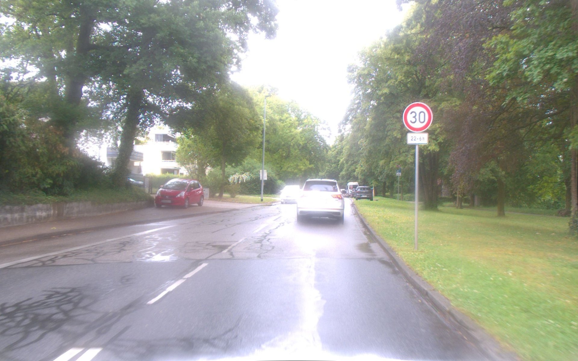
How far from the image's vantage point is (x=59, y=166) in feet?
59.5

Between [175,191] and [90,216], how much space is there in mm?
6780

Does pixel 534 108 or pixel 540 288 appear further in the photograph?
pixel 534 108

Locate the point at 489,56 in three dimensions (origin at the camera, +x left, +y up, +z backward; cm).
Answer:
(-575, 341, -1431)

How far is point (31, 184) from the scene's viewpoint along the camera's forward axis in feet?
60.5

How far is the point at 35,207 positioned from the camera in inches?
646

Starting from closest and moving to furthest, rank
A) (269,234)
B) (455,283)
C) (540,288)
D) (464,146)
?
1. (540,288)
2. (455,283)
3. (269,234)
4. (464,146)

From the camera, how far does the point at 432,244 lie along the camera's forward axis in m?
10.7

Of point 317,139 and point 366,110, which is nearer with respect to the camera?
point 366,110

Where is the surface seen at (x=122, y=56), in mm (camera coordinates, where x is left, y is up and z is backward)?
(6319, 4244, -17885)

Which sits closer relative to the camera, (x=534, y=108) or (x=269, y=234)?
(x=269, y=234)

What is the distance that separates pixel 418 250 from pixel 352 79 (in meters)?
22.4

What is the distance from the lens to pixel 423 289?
6947mm

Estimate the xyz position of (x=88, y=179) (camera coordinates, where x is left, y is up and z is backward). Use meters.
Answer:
(9.40, -0.07, -22.24)

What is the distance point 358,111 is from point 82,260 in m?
24.7

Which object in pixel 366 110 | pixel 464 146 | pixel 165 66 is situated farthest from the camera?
pixel 366 110

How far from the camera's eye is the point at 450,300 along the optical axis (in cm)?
591

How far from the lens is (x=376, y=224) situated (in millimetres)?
16190

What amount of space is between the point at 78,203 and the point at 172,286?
1370 centimetres

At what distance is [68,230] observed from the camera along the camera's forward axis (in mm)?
15179

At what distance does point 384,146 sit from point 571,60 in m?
20.6

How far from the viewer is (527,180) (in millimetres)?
49809

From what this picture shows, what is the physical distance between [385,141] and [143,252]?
23677mm
